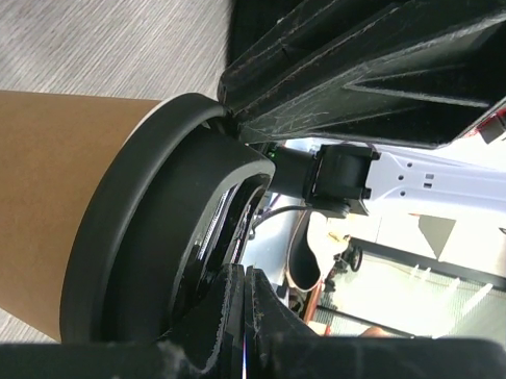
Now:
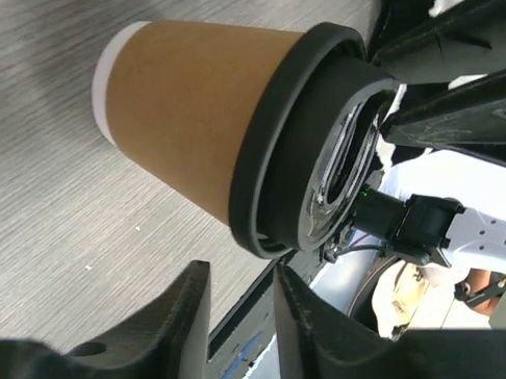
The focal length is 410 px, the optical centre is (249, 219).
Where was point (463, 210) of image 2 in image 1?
[379, 156]
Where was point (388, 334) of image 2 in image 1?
[330, 264]
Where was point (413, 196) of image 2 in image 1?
[323, 146]
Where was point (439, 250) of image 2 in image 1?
[361, 201]
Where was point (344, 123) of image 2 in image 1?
moved
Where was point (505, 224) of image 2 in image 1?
[421, 166]
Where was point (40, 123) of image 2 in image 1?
out of view
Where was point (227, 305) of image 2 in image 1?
hidden
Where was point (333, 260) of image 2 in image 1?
[254, 231]
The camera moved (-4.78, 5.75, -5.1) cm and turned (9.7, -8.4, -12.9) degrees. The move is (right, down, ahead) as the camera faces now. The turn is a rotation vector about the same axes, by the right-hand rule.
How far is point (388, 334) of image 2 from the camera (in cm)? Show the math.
Match in image 1: (330, 264)
Lens distortion: small
Corrected for the turn = (330, 264) rotated by (-9.7, 8.4, 12.9) degrees = (377, 365)
Disparity in y = 365 - 334 = 31 px
Pixels from centre = 365 - 219 = 146 px
Depth = (focal length * move down - pixels from centre * move ahead) / disparity = (410 * 5.75 - 146 * (-5.1)) / 31 = (2357.5 - (-744.6)) / 31 = 3102.1 / 31 = 100.1 cm
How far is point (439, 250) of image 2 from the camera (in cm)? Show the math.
Match in image 1: (361, 201)
Lens distortion: small
Corrected for the turn = (361, 201) rotated by (-9.7, 8.4, 12.9) degrees = (424, 306)
Disparity in y = 306 - 250 = 56 px
Pixels from centre = 306 - 219 = 87 px
Depth = (focal length * move down - pixels from centre * move ahead) / disparity = (410 * 5.75 - 87 * (-5.1)) / 56 = (2357.5 - (-443.7)) / 56 = 2801.2 / 56 = 50.0 cm
